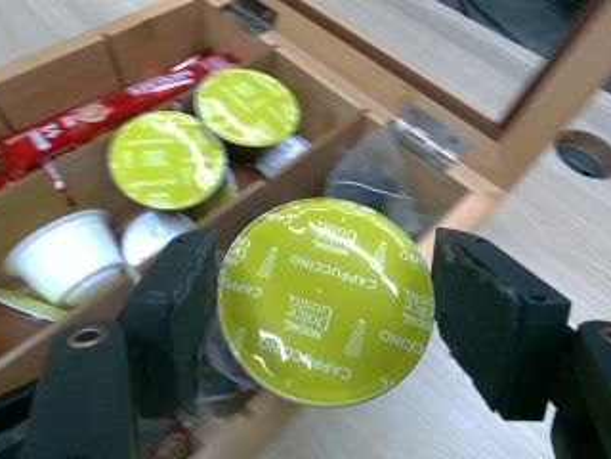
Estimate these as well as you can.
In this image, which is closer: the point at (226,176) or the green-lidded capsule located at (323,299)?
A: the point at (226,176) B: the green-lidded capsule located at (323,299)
B
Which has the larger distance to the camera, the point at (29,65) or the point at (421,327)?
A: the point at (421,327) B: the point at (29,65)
B
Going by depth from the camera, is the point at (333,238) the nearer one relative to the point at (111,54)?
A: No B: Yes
B
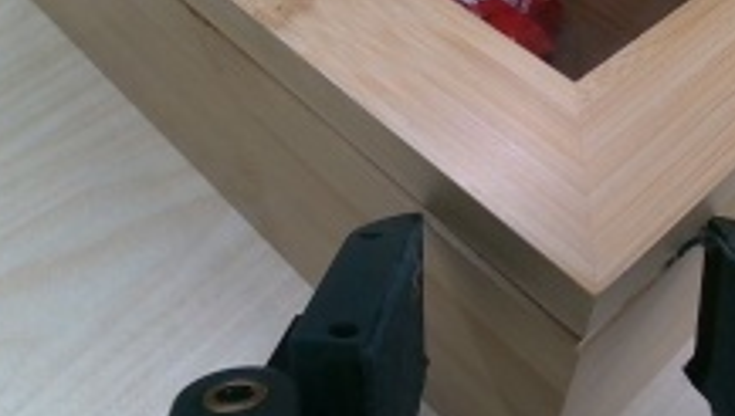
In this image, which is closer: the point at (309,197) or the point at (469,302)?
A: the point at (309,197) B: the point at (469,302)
B
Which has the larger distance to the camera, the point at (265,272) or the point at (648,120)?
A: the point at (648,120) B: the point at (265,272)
B
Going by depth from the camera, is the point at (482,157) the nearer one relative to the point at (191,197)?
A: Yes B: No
A
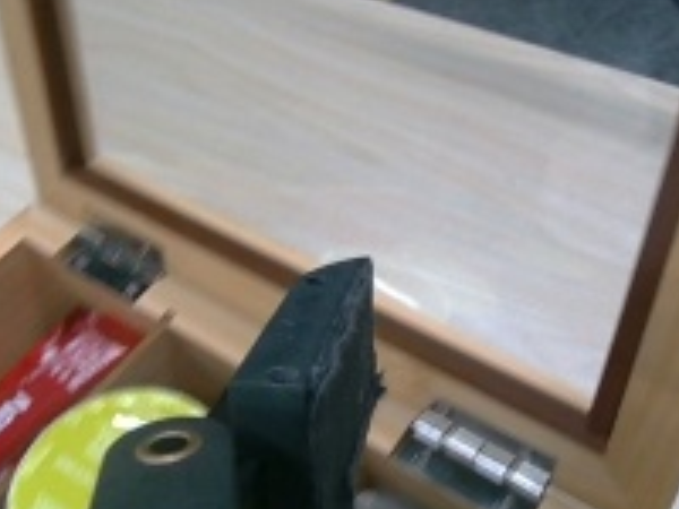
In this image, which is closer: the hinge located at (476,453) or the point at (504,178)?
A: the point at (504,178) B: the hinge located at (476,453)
B
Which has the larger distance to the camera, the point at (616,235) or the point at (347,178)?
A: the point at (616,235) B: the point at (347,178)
B
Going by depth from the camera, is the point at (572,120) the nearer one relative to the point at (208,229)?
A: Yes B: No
B
